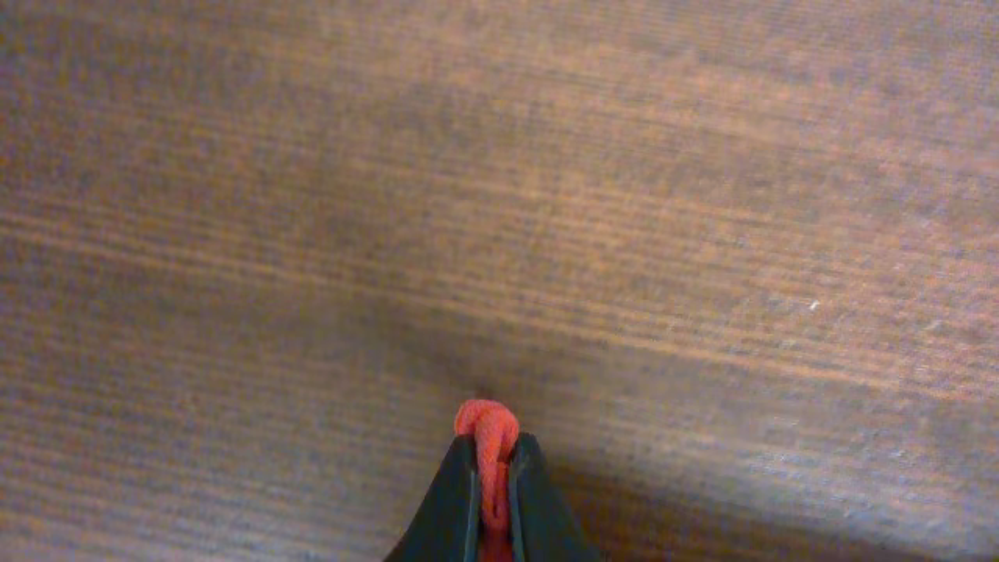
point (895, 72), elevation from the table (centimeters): 0.0
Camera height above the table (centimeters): 10.9
